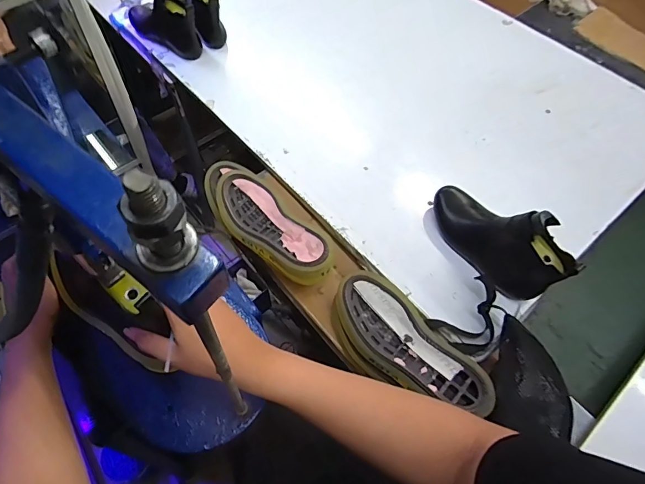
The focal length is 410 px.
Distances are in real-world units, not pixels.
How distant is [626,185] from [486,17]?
0.55 m

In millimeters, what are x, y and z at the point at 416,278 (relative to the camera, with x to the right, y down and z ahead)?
(160, 64, 730)

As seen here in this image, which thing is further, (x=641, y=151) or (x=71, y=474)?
(x=641, y=151)

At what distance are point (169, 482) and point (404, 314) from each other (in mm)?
946

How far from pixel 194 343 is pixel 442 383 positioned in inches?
14.70

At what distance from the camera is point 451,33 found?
1.15 meters

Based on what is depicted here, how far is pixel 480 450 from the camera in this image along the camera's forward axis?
0.41 metres

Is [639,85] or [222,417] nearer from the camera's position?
[222,417]

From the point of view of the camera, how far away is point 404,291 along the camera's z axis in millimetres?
712

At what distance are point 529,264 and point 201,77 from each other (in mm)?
784

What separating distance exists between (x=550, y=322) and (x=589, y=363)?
8.6 centimetres

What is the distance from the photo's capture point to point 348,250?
75.5 centimetres

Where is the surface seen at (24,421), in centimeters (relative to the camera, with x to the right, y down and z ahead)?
(-29.1, 17.5, 37.3)

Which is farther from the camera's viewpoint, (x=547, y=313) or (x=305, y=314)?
(x=547, y=313)

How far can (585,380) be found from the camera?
0.75m

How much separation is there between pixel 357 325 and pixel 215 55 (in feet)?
2.40

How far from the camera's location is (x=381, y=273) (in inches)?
28.58

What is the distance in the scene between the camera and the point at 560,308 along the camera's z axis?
811 mm

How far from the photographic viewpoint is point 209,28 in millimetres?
928

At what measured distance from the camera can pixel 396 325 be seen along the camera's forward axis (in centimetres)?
65.6

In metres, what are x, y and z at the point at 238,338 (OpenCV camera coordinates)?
(-0.089, 0.102, 0.427)

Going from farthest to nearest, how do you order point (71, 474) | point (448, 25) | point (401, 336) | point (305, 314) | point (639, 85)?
point (448, 25) → point (639, 85) → point (305, 314) → point (401, 336) → point (71, 474)

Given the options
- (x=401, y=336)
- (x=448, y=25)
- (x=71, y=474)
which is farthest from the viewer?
(x=448, y=25)
